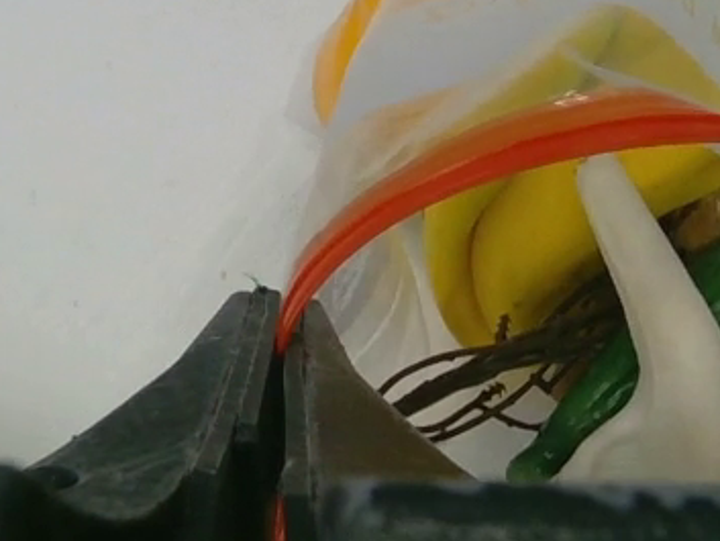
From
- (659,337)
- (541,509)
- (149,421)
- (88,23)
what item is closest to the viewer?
(541,509)

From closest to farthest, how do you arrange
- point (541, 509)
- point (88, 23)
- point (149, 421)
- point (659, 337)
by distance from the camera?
1. point (541, 509)
2. point (149, 421)
3. point (659, 337)
4. point (88, 23)

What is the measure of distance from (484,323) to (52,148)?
0.25 metres

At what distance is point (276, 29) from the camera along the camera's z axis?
0.39 metres

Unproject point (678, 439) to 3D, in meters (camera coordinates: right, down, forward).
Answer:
(0.065, 0.035, 0.188)

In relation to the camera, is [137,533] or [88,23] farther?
[88,23]

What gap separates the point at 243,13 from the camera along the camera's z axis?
0.39 m

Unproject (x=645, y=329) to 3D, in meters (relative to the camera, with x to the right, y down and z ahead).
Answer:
(0.060, 0.012, 0.191)

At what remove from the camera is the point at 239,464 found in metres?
0.09

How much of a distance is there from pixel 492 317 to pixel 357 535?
0.20m

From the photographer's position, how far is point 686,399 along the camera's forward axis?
0.19 m

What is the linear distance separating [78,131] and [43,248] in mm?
56

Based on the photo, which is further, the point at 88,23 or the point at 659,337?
the point at 88,23

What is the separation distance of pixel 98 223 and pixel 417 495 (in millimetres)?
374

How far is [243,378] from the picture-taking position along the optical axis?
0.337 ft

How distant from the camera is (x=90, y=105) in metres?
0.40

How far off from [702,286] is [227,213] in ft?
0.69

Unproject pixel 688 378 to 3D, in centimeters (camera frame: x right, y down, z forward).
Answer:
(6.7, 2.2, 18.7)

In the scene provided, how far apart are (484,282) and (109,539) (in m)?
0.19

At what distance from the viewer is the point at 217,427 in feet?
0.29

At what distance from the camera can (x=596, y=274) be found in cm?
21.7

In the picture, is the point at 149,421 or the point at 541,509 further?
the point at 149,421

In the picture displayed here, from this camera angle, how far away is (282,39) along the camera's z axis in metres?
0.39
